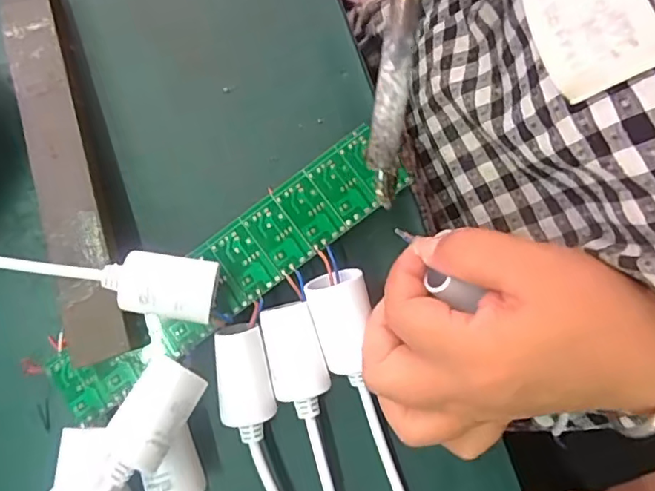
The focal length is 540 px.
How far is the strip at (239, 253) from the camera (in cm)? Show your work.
Edge pixels: (64, 402), (368, 170)
Actual size ≈ 19.3 cm
Size in pixels = sqrt((368 - 64)^2 + (402 - 170)^2) = 382 px
Depth = focal length * actual size / size in pixels = 540 * 19.3 / 382 = 27.3 cm
